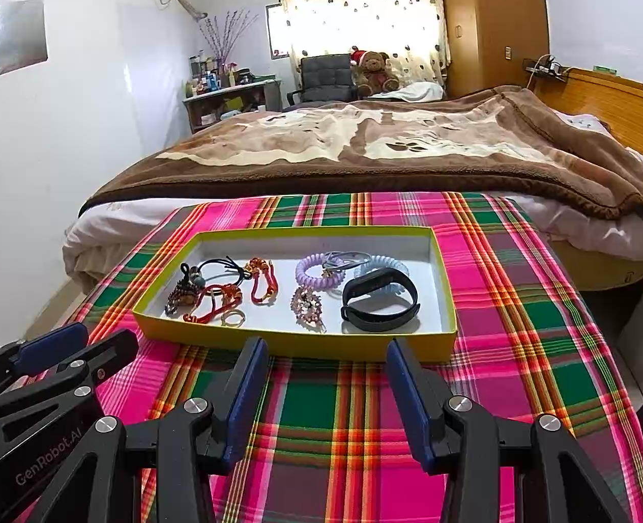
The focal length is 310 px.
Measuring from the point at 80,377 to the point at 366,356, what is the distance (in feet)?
0.609

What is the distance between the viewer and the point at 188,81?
2.158m

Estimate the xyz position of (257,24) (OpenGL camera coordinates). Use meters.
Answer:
(-0.567, 2.073, -2.121)

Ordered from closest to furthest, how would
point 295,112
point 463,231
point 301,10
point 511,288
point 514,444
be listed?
1. point 514,444
2. point 511,288
3. point 463,231
4. point 295,112
5. point 301,10

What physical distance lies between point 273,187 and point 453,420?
601 mm

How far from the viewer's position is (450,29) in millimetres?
1813

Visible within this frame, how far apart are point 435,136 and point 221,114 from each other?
1985 mm

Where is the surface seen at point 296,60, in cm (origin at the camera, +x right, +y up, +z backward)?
(-21.5, 172.3, -228.6)

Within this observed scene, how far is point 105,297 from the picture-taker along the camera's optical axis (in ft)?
1.070

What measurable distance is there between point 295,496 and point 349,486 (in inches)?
1.29

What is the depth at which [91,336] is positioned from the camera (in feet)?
0.881

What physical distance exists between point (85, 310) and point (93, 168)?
1.534m

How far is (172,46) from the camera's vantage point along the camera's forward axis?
1.853 meters

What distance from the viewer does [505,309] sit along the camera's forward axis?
0.809ft

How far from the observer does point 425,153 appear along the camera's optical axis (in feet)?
2.866

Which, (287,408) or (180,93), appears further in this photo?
(180,93)

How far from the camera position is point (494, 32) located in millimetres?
1342

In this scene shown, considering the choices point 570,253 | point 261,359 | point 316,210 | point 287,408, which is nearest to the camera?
point 261,359

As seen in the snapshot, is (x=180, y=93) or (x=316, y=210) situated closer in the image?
(x=316, y=210)

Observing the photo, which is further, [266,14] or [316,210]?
[266,14]

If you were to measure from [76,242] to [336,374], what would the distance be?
80.8 centimetres

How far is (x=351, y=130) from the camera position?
3.777 feet

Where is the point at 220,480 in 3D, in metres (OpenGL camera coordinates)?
(-0.065, -0.138, -0.156)
